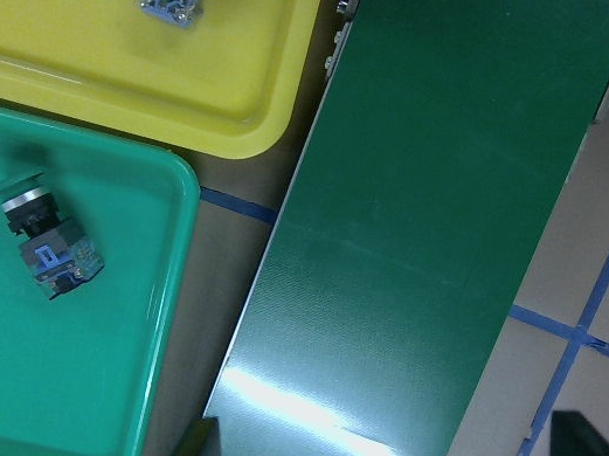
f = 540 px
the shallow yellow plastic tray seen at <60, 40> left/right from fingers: 19 cm left
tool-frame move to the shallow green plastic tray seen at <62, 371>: 21 cm left, 7 cm down, 22 cm forward
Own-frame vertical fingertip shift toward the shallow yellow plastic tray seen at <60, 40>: up
